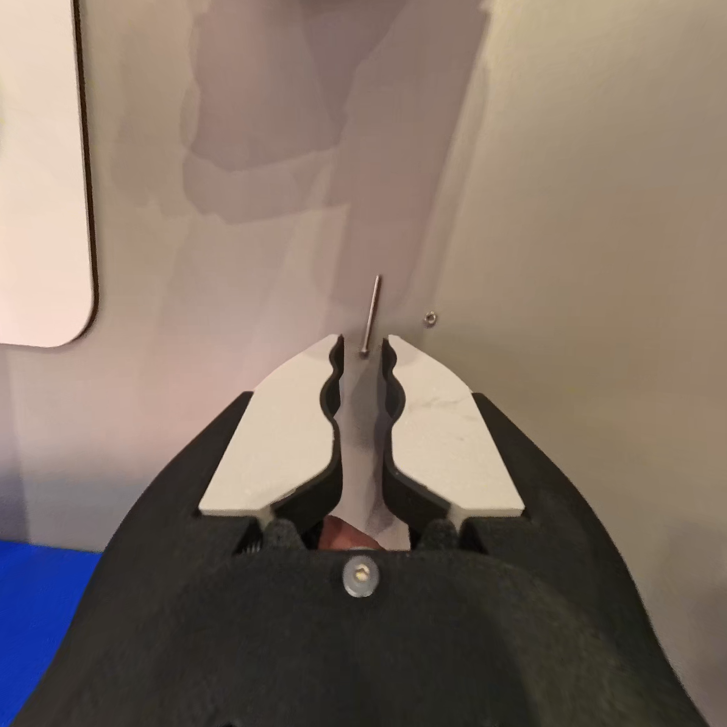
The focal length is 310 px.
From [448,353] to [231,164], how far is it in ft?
0.44

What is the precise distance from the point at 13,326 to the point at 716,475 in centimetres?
35.7

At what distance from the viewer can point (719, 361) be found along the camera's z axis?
133 mm

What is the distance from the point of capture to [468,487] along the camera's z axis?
0.07 m

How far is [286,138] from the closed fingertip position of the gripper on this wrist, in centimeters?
9.8

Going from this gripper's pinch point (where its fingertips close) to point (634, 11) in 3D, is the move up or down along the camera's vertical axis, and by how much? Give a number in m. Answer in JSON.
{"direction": "up", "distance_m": 0.125}

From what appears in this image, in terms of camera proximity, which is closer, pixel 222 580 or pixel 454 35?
pixel 222 580

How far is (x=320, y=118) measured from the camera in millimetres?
135

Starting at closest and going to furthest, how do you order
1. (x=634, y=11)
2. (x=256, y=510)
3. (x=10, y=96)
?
1. (x=256, y=510)
2. (x=634, y=11)
3. (x=10, y=96)

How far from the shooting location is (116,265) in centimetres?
15.5

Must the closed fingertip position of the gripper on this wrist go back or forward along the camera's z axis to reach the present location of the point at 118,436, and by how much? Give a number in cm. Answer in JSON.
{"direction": "forward", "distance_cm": 2.7}

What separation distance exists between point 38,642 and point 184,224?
19.0 centimetres

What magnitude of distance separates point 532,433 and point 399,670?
131 millimetres

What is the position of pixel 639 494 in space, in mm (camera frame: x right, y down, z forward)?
(131, 62, 145)

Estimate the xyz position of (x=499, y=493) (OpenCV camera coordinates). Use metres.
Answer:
(0.029, 0.028, 0.066)

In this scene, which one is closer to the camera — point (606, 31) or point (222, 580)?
point (222, 580)

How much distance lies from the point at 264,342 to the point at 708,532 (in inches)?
9.11

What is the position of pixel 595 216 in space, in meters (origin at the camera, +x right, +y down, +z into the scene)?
(0.098, -0.062, 0.130)

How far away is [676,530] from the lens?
0.15 m

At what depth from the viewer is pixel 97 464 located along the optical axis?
17.4 centimetres

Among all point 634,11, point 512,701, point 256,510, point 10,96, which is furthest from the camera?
point 10,96

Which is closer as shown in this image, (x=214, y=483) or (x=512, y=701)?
(x=512, y=701)

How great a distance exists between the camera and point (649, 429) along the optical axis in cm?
14.0

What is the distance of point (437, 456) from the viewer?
74 mm

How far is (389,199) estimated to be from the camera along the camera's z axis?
0.14 metres

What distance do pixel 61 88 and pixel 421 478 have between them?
0.23m

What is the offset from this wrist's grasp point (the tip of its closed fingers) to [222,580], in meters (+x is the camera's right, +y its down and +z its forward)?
(-0.022, 0.045, -0.094)
